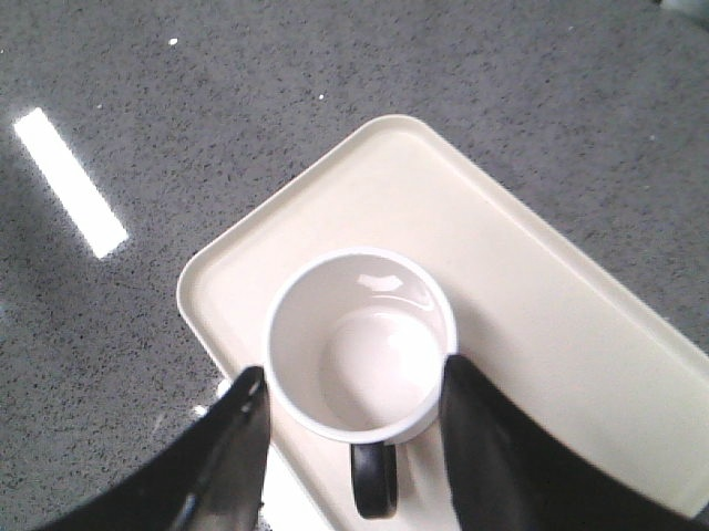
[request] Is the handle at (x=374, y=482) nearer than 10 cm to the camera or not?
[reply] No.
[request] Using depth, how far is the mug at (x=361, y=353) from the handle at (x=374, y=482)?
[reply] The 3D distance between the mug at (x=361, y=353) and the handle at (x=374, y=482) comes to 10.5 cm.
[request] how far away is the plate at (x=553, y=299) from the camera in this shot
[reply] The distance from the camera to the plate at (x=553, y=299) is 34.2 cm.
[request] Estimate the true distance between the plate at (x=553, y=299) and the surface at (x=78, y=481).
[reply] Going straight from the plate at (x=553, y=299) to the surface at (x=78, y=481) covers 31.9 cm.
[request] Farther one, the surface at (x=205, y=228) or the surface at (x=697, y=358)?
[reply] Comparing the surface at (x=697, y=358) and the surface at (x=205, y=228), the more distant object is the surface at (x=205, y=228).
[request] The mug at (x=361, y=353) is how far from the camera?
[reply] The scene depth at the mug at (x=361, y=353) is 34.8 cm.
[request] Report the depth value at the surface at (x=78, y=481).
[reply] The image puts the surface at (x=78, y=481) at a depth of 34.6 cm.
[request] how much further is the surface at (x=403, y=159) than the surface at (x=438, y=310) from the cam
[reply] From the camera, the surface at (x=403, y=159) is more distant than the surface at (x=438, y=310) by 12.2 cm.
